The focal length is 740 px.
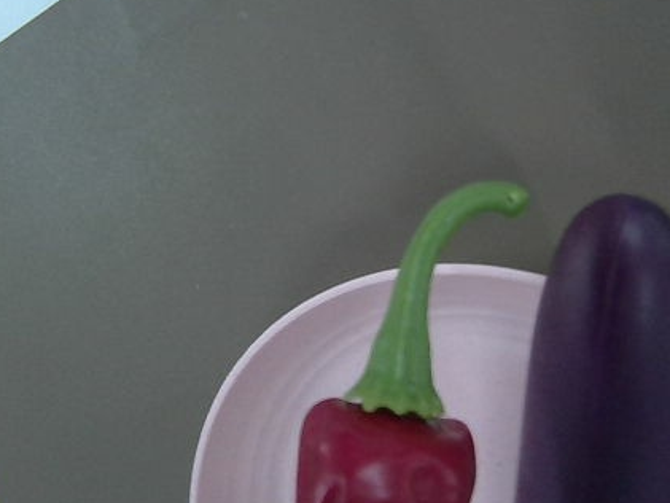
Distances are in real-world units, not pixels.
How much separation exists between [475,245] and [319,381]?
2.82 inches

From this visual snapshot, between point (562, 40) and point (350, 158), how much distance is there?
0.08 meters

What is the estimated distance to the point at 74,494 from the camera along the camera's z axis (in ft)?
1.06

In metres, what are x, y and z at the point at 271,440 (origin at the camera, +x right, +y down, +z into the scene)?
(-0.023, 0.067, 0.263)

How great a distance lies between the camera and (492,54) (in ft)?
0.75

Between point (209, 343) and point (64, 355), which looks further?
point (64, 355)

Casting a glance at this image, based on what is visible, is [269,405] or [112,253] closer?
[269,405]

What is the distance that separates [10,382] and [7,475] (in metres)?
0.04

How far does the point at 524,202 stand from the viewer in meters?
0.23

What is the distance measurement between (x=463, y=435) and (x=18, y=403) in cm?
27.1

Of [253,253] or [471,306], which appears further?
[253,253]

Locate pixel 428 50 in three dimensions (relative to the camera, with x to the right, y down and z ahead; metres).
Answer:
(0.030, -0.065, 0.237)

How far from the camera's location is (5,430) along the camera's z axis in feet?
1.10

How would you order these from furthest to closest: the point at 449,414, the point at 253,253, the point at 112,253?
the point at 112,253 > the point at 253,253 > the point at 449,414

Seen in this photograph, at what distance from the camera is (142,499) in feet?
1.01

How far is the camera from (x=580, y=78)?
0.724ft

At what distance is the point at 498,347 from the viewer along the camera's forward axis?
0.779 feet

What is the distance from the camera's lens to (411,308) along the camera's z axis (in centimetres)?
14.6

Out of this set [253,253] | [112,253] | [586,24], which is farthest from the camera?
[112,253]

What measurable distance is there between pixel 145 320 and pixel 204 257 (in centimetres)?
4.0

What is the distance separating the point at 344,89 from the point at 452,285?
0.250 feet

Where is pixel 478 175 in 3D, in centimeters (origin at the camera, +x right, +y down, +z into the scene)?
(4.5, -2.4, 23.6)

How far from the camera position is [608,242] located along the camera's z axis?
0.20m
